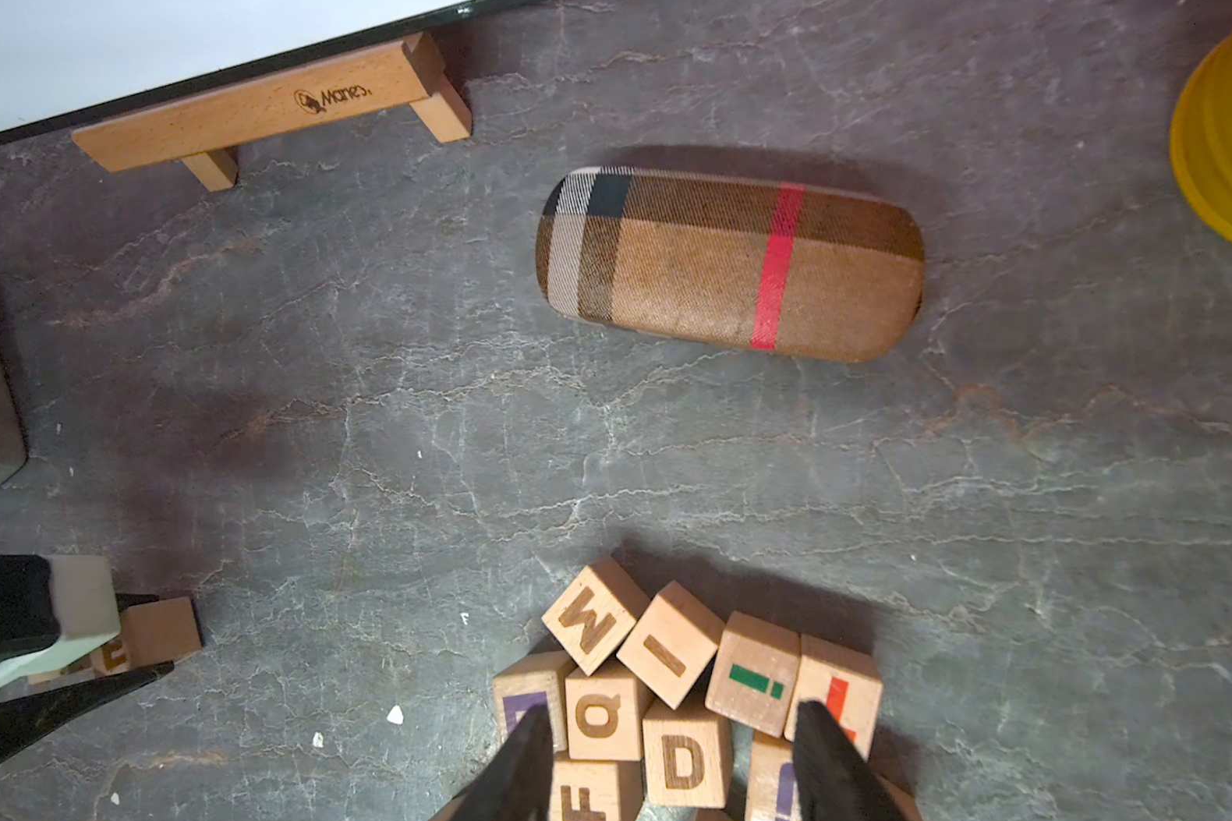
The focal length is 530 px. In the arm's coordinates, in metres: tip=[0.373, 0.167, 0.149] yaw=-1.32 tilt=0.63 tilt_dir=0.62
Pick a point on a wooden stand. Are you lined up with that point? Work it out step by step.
Wooden stand: pixel (268, 104)
Going straight down, the gripper lands at: (750, 615)
Offset right in the image ≈ -0.210 m
Offset up in the image ≈ 0.211 m
Image right, in the arm's axes = (cos(yaw), sin(yaw)) = (cos(-1.32), sin(-1.32)) = (0.248, -0.969)
Image up, in the arm's axes = (-sin(yaw), cos(yaw)) = (0.969, 0.248)
Move = offset right * image right + offset up * image up = -0.210 * (0.248, -0.969) + 0.211 * (0.969, 0.248) = (0.152, 0.256) m
Target = tip + move = (0.373, 0.167) + (0.152, 0.256) = (0.525, 0.423) m
Distance to move = sqrt(0.152^2 + 0.256^2) = 0.298 m
Lined up (within 0.02 m)? 0.298 >= 0.02, so no
